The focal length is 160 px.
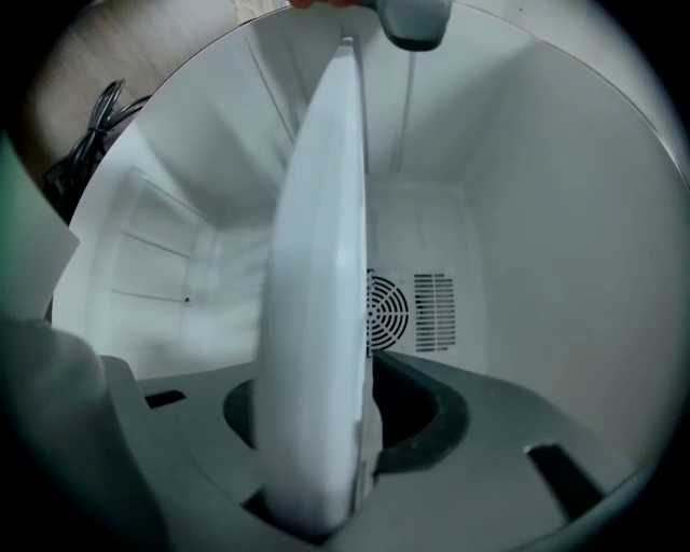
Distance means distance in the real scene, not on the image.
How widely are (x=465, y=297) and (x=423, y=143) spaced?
17.2 centimetres

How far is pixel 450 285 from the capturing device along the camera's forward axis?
165mm

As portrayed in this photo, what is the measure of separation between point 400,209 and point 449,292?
0.116 m

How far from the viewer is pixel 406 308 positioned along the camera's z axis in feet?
0.541

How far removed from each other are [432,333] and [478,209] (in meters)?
0.157

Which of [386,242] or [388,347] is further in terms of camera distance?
[386,242]

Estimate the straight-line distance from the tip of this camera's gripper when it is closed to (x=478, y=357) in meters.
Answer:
0.161

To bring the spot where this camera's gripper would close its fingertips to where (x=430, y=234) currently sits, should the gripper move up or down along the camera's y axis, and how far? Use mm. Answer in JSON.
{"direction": "up", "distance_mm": 101}

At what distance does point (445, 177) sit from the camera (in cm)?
17.0

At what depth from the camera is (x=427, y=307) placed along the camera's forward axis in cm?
16.3

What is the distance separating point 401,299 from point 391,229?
0.085 metres

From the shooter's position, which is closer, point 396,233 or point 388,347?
point 388,347

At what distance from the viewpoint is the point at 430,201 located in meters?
0.190

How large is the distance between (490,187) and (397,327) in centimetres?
18.3

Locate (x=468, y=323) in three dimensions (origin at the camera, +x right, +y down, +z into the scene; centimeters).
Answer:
(13.4, 5.5, 15.2)

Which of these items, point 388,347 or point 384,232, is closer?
point 388,347

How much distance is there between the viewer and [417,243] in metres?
0.182

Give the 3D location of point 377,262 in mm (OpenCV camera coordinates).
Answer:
(35, -13, 183)

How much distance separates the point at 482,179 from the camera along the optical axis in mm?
137

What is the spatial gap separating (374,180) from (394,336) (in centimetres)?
18.7

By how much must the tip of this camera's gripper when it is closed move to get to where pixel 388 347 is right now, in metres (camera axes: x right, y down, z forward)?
(0.049, 0.022, 0.049)

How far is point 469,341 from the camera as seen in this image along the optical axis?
0.483ft

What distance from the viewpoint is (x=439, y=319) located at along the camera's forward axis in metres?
0.158

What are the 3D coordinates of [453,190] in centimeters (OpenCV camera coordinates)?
(14.3, -11.4, 18.3)
